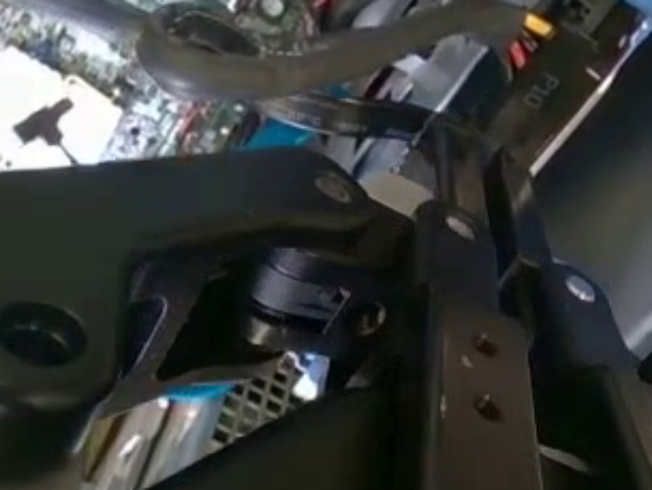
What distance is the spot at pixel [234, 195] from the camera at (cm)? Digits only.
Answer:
10.2
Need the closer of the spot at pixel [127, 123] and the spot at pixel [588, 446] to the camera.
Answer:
spot at pixel [588, 446]
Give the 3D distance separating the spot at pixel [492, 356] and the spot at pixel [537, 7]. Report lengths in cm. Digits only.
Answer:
7.5
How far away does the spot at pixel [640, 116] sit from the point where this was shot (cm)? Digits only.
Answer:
23.3
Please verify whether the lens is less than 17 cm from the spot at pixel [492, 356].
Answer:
yes
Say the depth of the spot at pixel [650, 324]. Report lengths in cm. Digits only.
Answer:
18.5
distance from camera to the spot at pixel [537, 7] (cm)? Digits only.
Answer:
14.2
